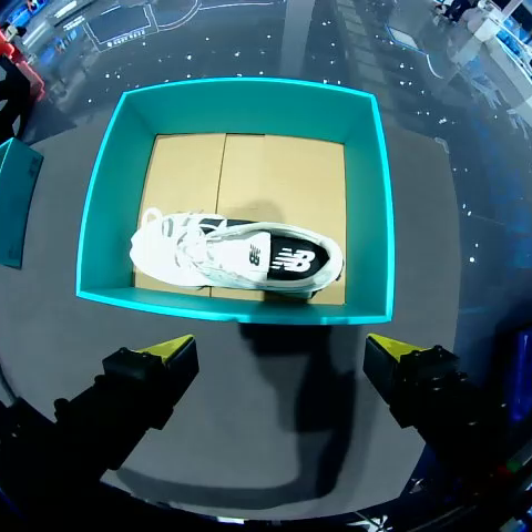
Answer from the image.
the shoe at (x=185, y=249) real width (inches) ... 3
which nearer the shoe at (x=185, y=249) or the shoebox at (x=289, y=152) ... shoe
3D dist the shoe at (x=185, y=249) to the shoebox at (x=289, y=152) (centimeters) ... 24
